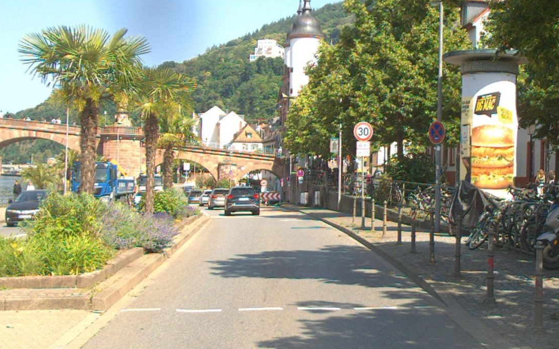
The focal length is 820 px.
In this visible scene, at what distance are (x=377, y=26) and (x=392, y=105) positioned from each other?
3869 millimetres

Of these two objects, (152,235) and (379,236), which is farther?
(379,236)

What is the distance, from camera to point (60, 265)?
1113 centimetres

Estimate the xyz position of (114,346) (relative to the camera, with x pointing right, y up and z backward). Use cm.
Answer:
(-152, -151, -764)

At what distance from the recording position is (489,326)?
866 centimetres

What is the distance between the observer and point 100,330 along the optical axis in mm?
8633

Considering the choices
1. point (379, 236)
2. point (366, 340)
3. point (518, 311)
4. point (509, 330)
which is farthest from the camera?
point (379, 236)

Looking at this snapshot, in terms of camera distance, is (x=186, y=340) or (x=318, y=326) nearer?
(x=186, y=340)

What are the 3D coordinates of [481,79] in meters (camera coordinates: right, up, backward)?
(5.05, 2.27, -20.48)

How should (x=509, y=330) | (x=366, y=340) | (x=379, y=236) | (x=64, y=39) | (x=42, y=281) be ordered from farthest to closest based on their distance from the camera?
1. (x=379, y=236)
2. (x=64, y=39)
3. (x=42, y=281)
4. (x=509, y=330)
5. (x=366, y=340)

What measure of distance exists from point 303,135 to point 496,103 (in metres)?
37.5

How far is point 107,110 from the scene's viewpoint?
16149mm

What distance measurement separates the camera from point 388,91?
3217cm

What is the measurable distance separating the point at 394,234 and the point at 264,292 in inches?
409

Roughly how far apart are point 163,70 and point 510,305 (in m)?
15.2

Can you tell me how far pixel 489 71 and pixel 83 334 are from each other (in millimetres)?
14583

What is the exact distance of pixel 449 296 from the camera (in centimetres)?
1059

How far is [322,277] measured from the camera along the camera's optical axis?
43.0 feet

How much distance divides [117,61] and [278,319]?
7.83 m

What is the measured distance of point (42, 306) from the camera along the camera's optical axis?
391 inches

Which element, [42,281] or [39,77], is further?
[39,77]

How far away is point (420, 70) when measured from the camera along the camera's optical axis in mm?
33745

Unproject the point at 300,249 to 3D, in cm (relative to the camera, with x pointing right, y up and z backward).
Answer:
(48, -159, -1832)
